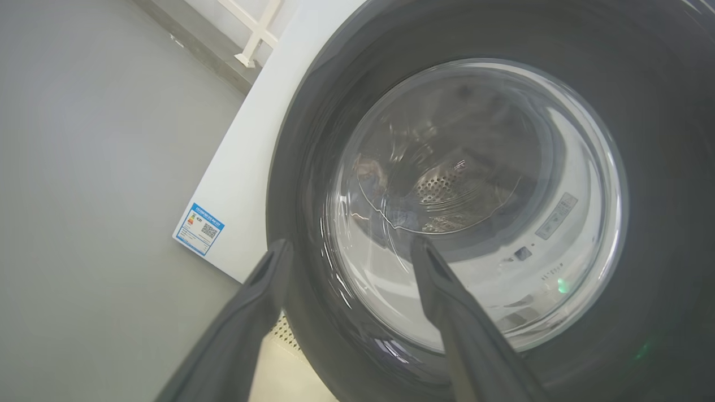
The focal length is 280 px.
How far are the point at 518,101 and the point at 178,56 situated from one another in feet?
4.054

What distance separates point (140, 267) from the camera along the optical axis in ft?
1.612

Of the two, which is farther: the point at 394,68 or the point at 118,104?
the point at 118,104

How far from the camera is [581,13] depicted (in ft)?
0.918

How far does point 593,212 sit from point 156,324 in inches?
28.42

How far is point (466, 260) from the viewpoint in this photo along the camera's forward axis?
0.492 m

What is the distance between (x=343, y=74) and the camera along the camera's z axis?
34.1 centimetres

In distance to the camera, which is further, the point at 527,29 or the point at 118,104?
the point at 118,104

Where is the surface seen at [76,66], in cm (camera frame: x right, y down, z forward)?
(-74.1, -35.6, 69.9)

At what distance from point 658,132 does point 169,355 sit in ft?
2.455

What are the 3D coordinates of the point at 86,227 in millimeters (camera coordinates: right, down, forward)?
(-487, 47, 475)

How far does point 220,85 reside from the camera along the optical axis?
1.094 metres

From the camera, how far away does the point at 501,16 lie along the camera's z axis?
0.296 metres

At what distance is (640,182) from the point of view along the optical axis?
328 mm

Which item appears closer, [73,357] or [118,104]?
[73,357]

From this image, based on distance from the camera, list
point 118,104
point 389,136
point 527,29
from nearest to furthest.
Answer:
point 527,29, point 389,136, point 118,104

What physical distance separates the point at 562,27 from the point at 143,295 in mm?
713

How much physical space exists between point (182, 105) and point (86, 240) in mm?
578

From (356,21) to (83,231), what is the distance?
570mm

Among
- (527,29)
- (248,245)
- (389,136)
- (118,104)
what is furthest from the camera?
(118,104)

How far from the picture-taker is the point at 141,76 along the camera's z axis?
2.770 feet

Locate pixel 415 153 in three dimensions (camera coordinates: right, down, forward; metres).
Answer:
(0.087, -0.071, 0.416)

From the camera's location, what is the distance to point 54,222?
0.445m
